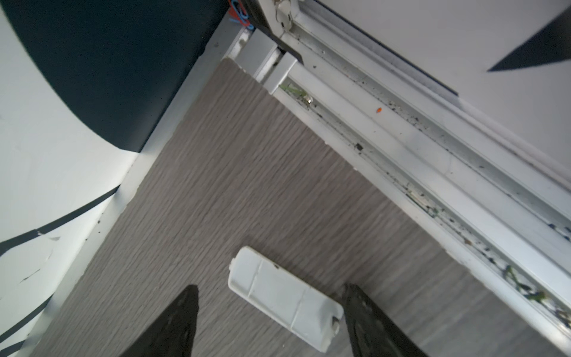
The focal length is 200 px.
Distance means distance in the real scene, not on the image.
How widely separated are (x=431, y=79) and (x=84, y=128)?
232mm

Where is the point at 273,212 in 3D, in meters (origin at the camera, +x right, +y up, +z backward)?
(0.000, -0.017, -0.115)

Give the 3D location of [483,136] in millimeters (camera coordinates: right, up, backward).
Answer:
(127, 25, -121)

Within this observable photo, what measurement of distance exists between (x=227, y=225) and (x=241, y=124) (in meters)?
0.06

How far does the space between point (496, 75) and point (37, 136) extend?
25.8 cm

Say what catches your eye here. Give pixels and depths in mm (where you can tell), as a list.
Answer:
- edge rail [401,148]
- white cover [284,297]: 110 mm

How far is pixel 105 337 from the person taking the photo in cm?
15.9

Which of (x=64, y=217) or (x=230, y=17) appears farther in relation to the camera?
(x=64, y=217)

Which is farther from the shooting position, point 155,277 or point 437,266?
point 155,277

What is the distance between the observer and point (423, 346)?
0.290 feet

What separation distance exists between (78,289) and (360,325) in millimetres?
227

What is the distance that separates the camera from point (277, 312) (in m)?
0.11

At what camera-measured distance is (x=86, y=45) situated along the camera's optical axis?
0.362 ft

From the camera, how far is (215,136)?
0.13m

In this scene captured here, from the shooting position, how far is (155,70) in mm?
144

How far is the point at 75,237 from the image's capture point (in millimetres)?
192

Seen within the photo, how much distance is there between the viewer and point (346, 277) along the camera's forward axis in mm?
100

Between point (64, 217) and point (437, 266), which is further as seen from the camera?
point (64, 217)
